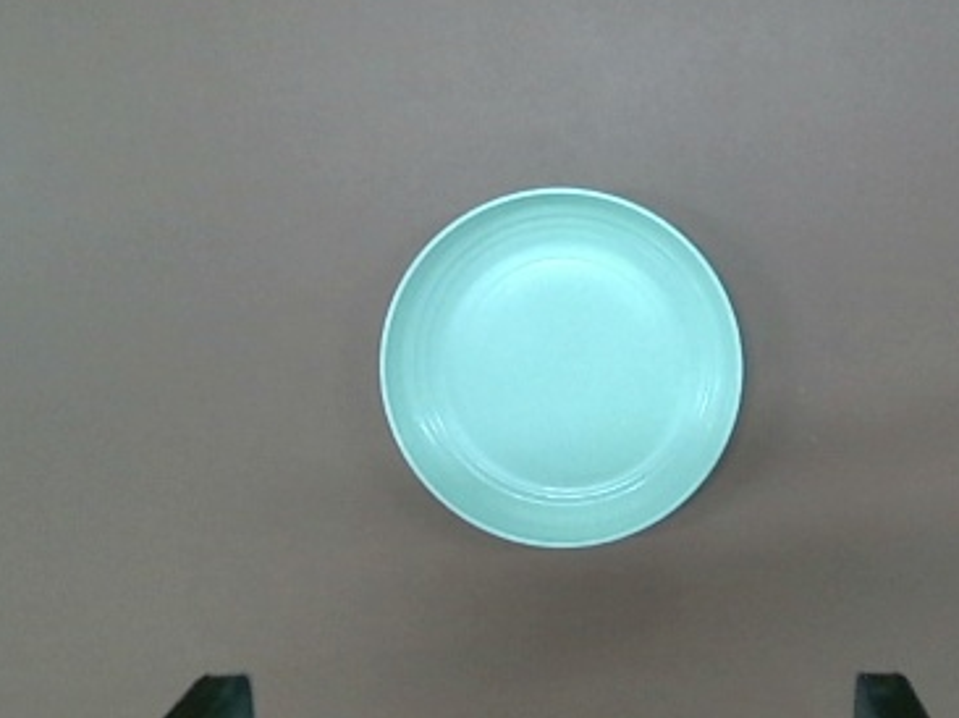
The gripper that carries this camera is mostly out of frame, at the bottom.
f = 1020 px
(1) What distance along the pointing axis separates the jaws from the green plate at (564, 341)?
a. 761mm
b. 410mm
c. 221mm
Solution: b
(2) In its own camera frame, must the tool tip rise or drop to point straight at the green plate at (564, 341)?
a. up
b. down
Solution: a
